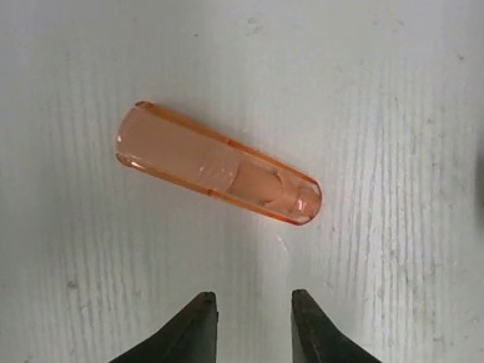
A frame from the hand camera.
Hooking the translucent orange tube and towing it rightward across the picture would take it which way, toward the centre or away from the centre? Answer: toward the centre
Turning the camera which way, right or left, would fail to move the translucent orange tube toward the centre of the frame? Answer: right
